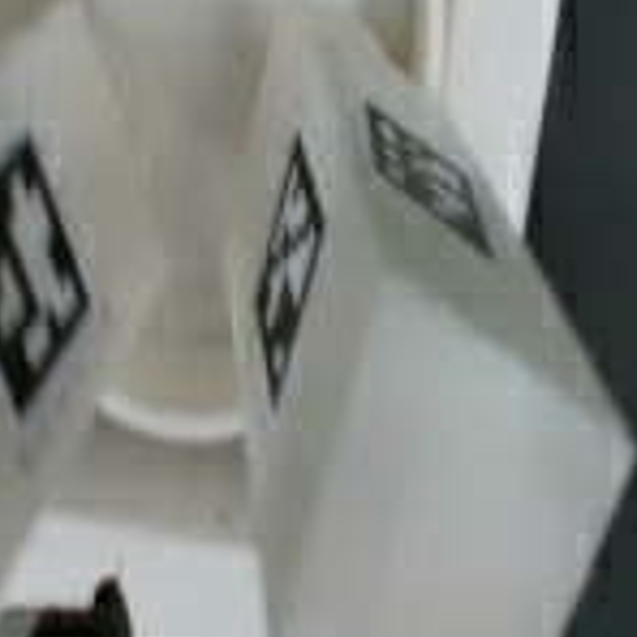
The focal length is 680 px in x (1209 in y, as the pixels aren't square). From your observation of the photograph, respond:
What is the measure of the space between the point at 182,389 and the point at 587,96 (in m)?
0.107

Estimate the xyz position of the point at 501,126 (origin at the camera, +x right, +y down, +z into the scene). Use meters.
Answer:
(0.037, -0.022, 0.135)

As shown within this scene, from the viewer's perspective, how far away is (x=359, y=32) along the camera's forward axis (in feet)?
0.449

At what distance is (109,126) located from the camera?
0.438 ft

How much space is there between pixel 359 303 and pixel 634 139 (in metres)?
0.119

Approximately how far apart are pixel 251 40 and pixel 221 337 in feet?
0.141

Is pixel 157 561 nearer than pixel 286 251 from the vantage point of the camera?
No

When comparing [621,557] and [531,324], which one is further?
[621,557]

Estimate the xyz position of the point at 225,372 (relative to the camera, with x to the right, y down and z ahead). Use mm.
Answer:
(-23, 7, 169)

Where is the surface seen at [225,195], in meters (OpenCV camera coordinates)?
(-0.022, -0.016, 0.164)

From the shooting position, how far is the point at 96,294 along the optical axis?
12.5 centimetres

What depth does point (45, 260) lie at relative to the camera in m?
0.115

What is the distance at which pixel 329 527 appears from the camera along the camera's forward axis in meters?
0.082

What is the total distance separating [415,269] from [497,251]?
0.085 ft

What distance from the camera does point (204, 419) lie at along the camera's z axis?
15.9 cm

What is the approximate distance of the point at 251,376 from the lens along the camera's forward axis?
114mm

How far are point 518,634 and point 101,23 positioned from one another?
4.56 inches

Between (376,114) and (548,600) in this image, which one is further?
(376,114)

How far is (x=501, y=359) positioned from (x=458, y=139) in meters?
0.056

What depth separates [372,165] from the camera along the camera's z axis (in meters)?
0.092

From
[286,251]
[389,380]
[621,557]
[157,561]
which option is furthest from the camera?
[621,557]

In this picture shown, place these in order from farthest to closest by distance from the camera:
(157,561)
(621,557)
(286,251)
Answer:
(621,557)
(157,561)
(286,251)

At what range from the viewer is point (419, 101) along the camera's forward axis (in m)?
0.128
